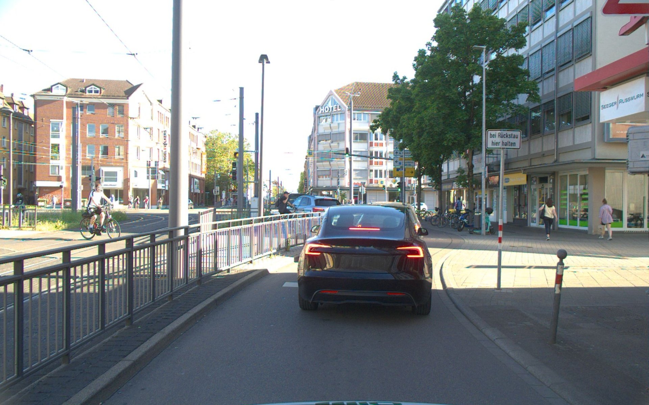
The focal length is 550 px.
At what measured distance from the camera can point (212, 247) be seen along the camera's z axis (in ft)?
30.8

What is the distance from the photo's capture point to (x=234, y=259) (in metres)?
10.4

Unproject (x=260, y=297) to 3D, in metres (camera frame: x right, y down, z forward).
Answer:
(-1.08, 1.46, 8.52)

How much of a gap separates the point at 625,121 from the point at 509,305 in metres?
3.85

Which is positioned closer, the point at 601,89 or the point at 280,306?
the point at 280,306

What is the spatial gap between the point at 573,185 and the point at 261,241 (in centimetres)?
2253

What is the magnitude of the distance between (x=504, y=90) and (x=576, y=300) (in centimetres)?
2090

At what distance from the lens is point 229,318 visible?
7066 millimetres

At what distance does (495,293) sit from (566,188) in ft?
74.6

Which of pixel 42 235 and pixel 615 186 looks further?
pixel 615 186

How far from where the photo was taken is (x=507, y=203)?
36.4 m

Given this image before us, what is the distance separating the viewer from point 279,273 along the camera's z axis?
36.5ft

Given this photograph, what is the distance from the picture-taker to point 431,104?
29.1 metres

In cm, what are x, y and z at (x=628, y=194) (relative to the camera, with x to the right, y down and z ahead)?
(1612, -23, 2945)

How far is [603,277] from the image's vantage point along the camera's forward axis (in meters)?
10.8

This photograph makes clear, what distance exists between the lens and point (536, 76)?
32094 millimetres

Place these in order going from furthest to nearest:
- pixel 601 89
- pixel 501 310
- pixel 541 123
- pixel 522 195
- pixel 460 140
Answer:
1. pixel 522 195
2. pixel 541 123
3. pixel 460 140
4. pixel 601 89
5. pixel 501 310

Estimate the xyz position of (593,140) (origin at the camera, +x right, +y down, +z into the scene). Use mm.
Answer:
(12473, -2650, 25835)

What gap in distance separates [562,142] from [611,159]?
17.6ft

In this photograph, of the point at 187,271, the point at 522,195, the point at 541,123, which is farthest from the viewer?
the point at 522,195

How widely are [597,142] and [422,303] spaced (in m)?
22.1

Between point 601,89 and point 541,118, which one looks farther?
point 541,118

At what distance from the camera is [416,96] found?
31.5m
